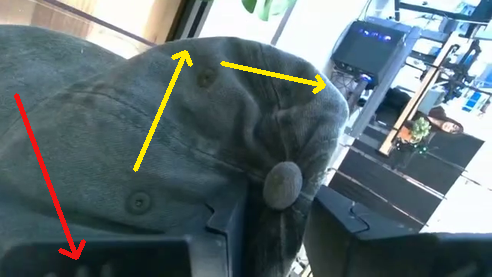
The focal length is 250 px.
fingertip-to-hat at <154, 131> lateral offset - Left: 4.9 centimetres
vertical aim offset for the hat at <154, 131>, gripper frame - Up: 2.4 centimetres
